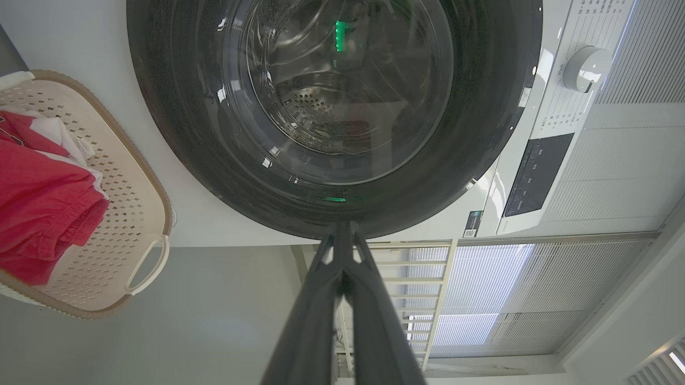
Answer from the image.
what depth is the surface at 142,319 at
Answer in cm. Approximately 52.0 cm
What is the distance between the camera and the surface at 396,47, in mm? Approximately 349 mm
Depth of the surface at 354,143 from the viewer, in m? Approximately 0.424 m
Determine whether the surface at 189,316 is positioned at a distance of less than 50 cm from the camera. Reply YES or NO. NO
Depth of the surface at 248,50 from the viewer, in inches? Approximately 13.7 in
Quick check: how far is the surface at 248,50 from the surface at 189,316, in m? Approximately 0.681 m
